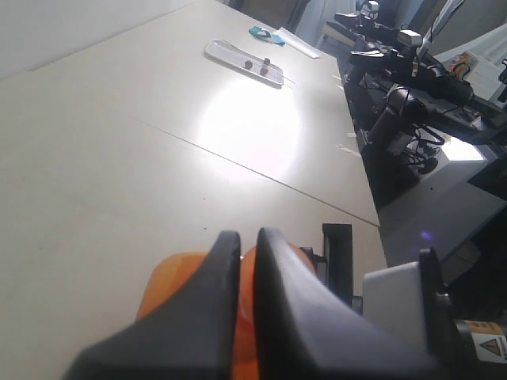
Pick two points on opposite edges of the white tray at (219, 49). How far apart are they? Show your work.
Physical size ≈ 28.9 cm
Opposite edges: (207, 44), (283, 79)
Size in pixels = √((283 - 207)² + (79 - 44)²) = 84 px
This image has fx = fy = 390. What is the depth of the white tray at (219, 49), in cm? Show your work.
Depth = focal length × physical size / size in pixels = 390 × 28.9 / 84 = 134.2 cm
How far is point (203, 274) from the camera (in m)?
0.10
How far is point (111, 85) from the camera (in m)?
0.84
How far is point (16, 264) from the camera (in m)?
0.43
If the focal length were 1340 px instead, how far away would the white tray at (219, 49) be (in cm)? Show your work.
Depth = focal length × physical size / size in pixels = 1340 × 28.9 / 84 = 461.0 cm
